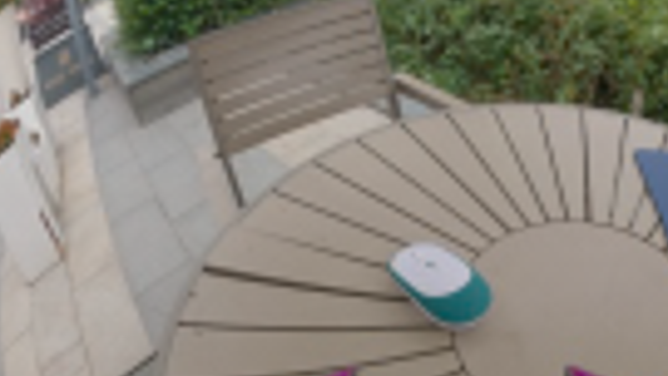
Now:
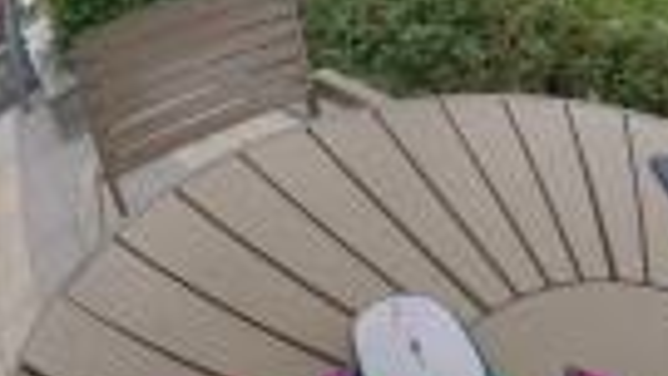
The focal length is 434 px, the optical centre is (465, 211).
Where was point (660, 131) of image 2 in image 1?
[651, 131]
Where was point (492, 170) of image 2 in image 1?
[523, 157]
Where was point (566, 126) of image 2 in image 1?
[579, 127]
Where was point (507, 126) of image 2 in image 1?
[537, 127]
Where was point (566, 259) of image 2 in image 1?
[560, 211]
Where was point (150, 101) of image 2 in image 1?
[259, 96]
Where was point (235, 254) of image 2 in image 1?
[362, 201]
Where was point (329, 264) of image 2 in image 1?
[421, 207]
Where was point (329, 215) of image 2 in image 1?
[420, 181]
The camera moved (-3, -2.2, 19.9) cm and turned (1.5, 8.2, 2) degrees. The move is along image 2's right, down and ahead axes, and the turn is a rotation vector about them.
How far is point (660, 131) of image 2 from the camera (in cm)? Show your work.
Same point in image 1: (651, 131)
Lens distortion: too large to triangulate
Depth by eye ≈ 44.3 cm
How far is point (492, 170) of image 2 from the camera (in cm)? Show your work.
Same point in image 1: (523, 157)
Lens distortion: small
With the camera's turn undone = (523, 157) rotated by (-1.5, -8.2, -2) degrees = (459, 168)
Shift in x = 459 - 492 = -33 px
Pixels from centre = 459 - 465 = -6 px
Depth = (focal length × move right - pixels from centre × move ahead) / shift = (434 × (-3) - (-6) × 19.9) / (-33) = (-1302 - (-119.4)) / (-33) = -1182.6 / (-33) = 35.8 cm
